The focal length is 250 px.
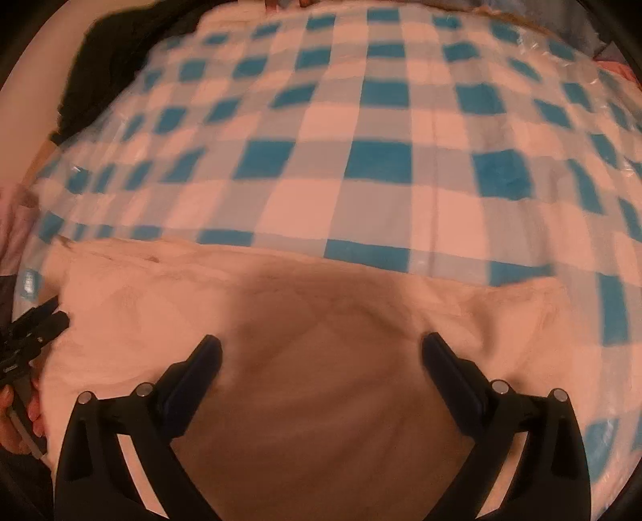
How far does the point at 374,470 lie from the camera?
8.3 centimetres

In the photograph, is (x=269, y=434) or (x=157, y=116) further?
(x=157, y=116)

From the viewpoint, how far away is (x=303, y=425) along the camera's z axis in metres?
0.10

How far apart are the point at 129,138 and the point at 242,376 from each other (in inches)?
16.93

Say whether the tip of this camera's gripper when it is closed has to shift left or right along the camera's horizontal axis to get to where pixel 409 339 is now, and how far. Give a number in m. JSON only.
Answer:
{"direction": "right", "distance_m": 0.040}

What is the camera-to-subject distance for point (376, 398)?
0.10 m

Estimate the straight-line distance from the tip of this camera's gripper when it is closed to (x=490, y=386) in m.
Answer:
0.09

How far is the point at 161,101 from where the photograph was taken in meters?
0.28

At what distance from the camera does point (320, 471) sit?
8.7cm

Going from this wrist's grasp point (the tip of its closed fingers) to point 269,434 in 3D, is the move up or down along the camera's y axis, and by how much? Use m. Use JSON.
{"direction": "down", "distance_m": 0.045}

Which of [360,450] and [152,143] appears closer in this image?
[360,450]

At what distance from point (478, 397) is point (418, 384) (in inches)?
1.50

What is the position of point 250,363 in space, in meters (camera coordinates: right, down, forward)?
(-0.036, 0.048, 0.115)

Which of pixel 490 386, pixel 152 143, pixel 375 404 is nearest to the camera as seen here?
pixel 490 386

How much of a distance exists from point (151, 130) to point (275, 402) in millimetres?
417

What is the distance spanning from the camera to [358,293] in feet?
0.41

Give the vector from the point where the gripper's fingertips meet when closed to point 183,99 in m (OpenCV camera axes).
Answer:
(-0.224, -0.306, 0.149)

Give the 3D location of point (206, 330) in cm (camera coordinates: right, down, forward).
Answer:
(-6.6, 3.5, 12.7)

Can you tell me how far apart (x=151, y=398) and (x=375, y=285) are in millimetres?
113

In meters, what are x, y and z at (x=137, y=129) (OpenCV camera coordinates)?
(-0.312, -0.235, 0.278)

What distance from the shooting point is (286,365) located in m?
0.11

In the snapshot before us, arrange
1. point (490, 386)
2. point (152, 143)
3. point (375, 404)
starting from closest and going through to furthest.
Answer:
point (490, 386)
point (375, 404)
point (152, 143)

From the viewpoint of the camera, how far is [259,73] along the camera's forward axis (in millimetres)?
270

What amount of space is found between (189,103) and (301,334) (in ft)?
1.24

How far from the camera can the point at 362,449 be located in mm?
89
